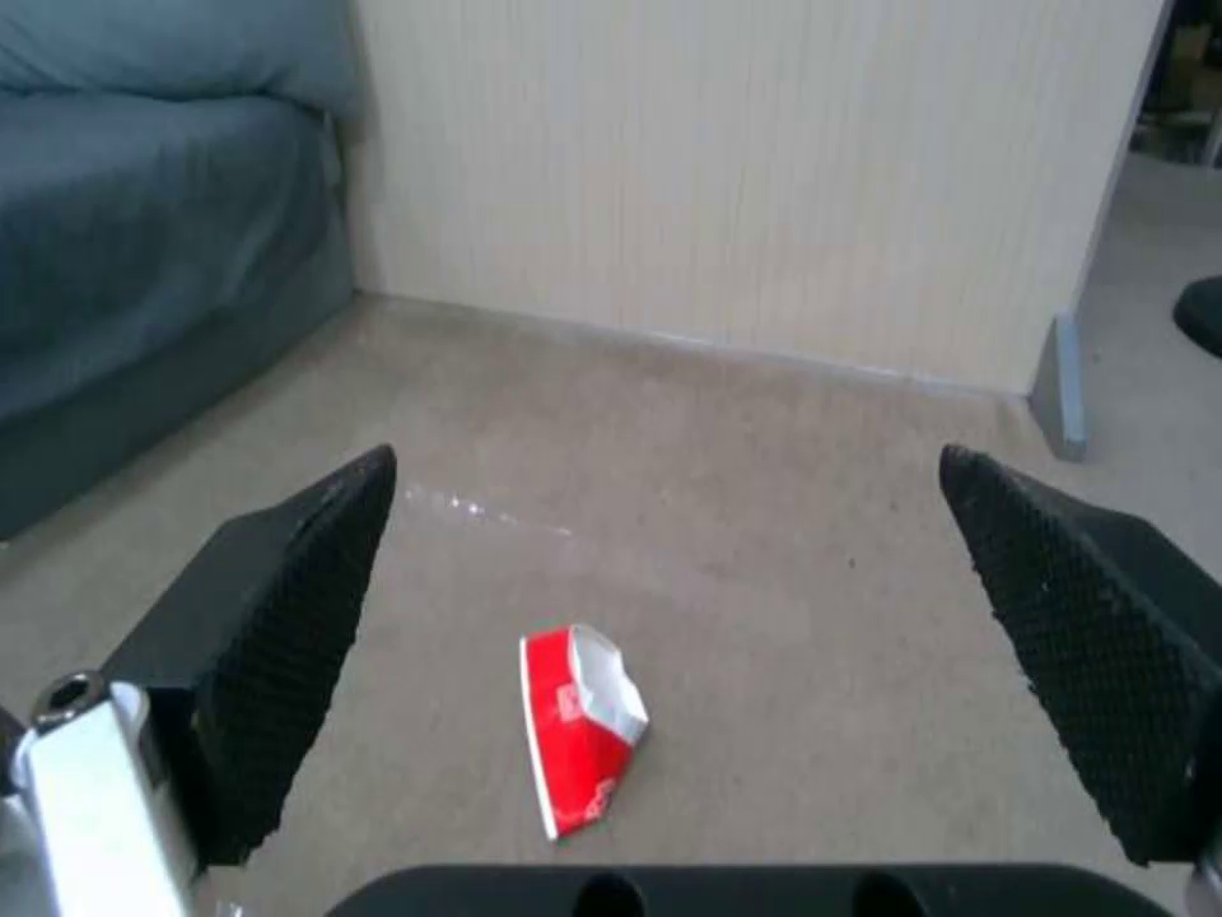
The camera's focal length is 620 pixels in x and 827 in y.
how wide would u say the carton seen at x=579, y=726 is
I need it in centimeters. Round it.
11
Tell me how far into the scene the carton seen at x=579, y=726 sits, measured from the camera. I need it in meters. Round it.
0.53
